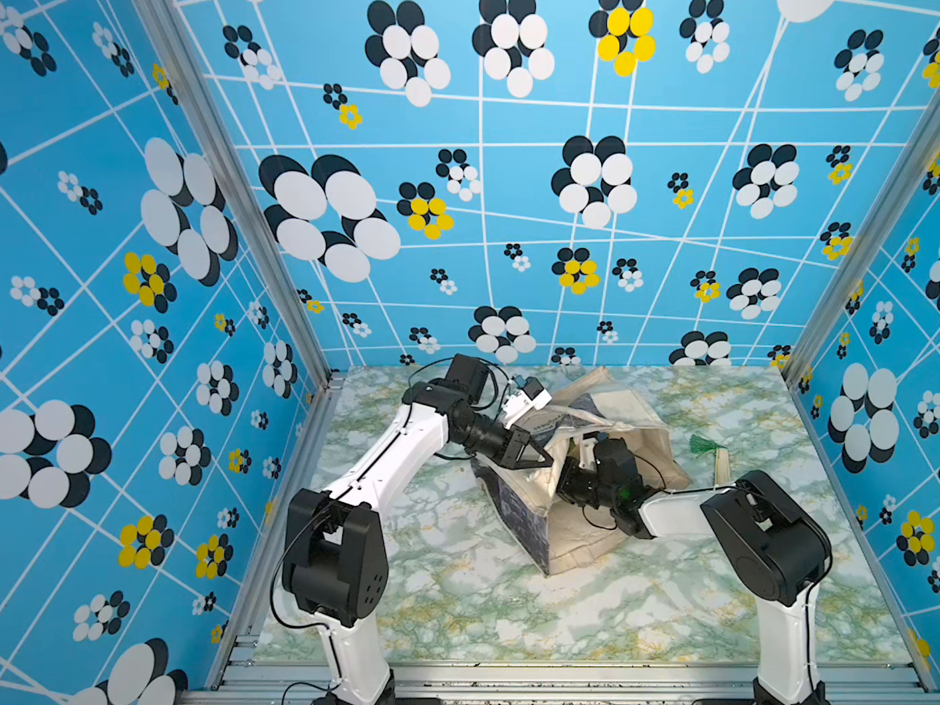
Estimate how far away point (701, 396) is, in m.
1.185
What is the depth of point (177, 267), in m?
0.767
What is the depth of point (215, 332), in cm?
86.4
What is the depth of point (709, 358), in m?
1.232
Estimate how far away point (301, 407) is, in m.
1.181
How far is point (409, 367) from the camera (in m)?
1.253
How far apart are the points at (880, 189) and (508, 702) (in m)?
1.118
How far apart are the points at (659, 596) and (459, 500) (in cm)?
42.6
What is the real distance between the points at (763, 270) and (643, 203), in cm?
31.7
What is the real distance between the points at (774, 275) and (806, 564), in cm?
73.0
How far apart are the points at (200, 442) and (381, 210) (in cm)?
53.1
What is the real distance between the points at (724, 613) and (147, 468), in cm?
94.9
